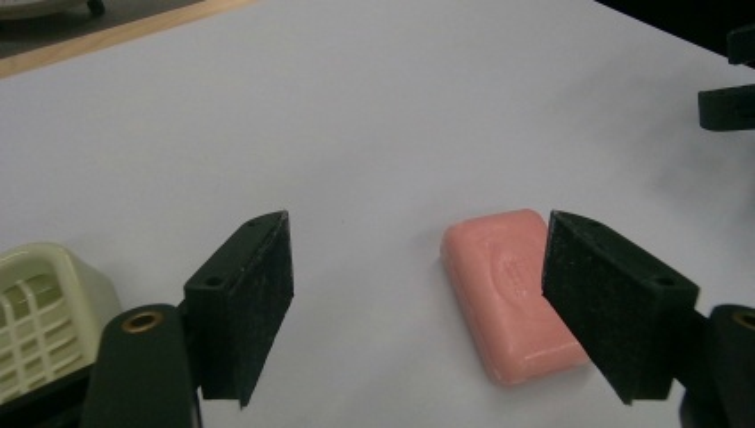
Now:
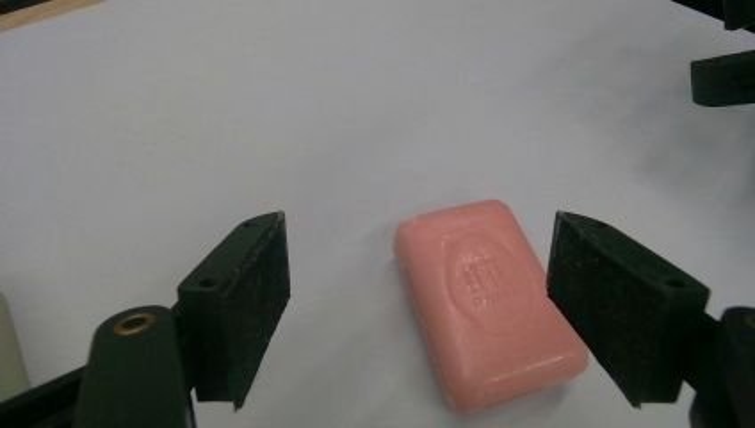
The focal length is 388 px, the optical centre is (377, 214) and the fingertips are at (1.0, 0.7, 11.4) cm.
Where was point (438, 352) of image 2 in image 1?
[487, 332]
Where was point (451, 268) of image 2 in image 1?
[495, 264]
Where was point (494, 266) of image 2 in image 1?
[530, 263]
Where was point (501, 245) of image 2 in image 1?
[535, 246]
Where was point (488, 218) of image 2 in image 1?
[524, 224]
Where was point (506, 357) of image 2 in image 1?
[544, 337]
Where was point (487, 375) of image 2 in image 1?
[528, 351]
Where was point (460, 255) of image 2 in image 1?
[502, 254]
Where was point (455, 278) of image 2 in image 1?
[499, 272]
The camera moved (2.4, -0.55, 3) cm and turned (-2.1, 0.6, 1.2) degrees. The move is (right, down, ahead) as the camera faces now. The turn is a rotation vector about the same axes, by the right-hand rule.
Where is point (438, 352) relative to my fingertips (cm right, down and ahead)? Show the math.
Same point in image 1: (487, 332)
Lens distortion: small
With the camera's turn undone = (487, 332) rotated by (2.1, -0.6, -1.2) degrees = (484, 314)
Shift in x = 484 - 438 = 46 px
Pixels from centre = 484 - 377 = 107 px
Depth = (focal length * move right - pixels from centre * move ahead) / shift = (388 * 2.4 - 107 * 3) / 46 = (931.2 - 321) / 46 = 610.2 / 46 = 13.3 cm
Right of the camera = (x - centre x) * depth / focal length = (438 - 377) * 13.3 / 388 = 2.1 cm
Down from the camera = (y - centre y) * depth / focal length = (352 - 214) * 13.3 / 388 = 4.7 cm
Offset = (right, down, depth) - fingertips = (2.1, 4.7, 13.3) - (1.0, 0.7, 11.4) = (1.1, 4.0, 1.9) cm
Would the fingertips close on that exact spot? no
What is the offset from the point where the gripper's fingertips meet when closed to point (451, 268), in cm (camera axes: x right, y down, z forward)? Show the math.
Same point in image 1: (495, 264)
Lens distortion: small
With the camera's turn undone = (495, 264) rotated by (2.1, -0.6, -1.2) degrees = (491, 247)
Shift in x = 491 - 451 = 40 px
Pixels from centre = 491 - 377 = 114 px
Depth = (focal length * move right - pixels from centre * move ahead) / shift = (388 * 2.4 - 114 * 3) / 40 = (931.2 - 342) / 40 = 589.2 / 40 = 14.7 cm
Right of the camera = (x - centre x) * depth / focal length = (451 - 377) * 14.7 / 388 = 2.8 cm
Down from the camera = (y - centre y) * depth / focal length = (268 - 214) * 14.7 / 388 = 2.0 cm
Offset = (right, down, depth) - fingertips = (2.8, 2.0, 14.7) - (1.0, 0.7, 11.4) = (1.8, 1.3, 3.3) cm
Would the fingertips close on that exact spot? no
